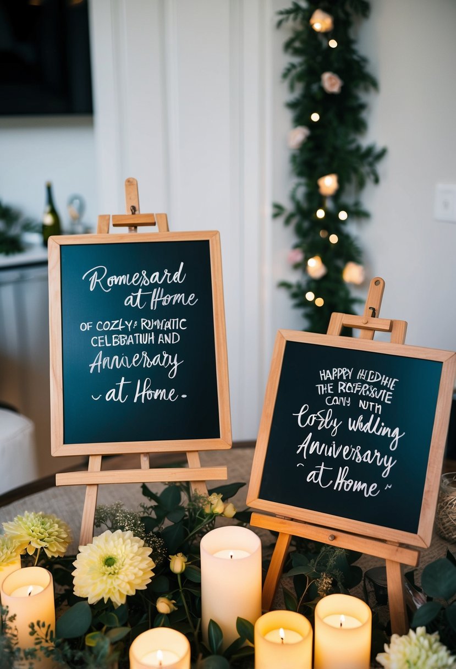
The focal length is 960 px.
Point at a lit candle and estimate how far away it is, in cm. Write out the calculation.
Position in the image: (229, 579)
Edge pixels: (224, 648), (233, 525)
Span in pixels = sqrt((233 - 224)^2 + (648 - 525)^2) = 123 px
Actual span ≈ 15.2 cm
Distance = focal length * actual span / span in pixels = 960 * 15.2 / 123 = 118.6 cm
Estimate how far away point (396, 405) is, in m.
1.276
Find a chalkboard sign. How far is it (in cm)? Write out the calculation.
Position in the image: (137, 344)
Edge pixels: (135, 235), (141, 452)
Span in pixels = sqrt((141 - 135)^2 + (452 - 235)^2) = 217 px
Actual span ≈ 32.1 cm
Distance = focal length * actual span / span in pixels = 960 * 32.1 / 217 = 142.0 cm
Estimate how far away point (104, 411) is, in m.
1.409
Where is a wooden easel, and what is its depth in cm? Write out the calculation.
Position in the image: (143, 471)
Edge pixels: (84, 544), (136, 180)
Span in pixels = sqrt((136 - 84)^2 + (544 - 180)^2) = 368 px
Actual span ≈ 53.2 cm
Distance = focal length * actual span / span in pixels = 960 * 53.2 / 368 = 138.8 cm
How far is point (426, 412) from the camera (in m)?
1.259
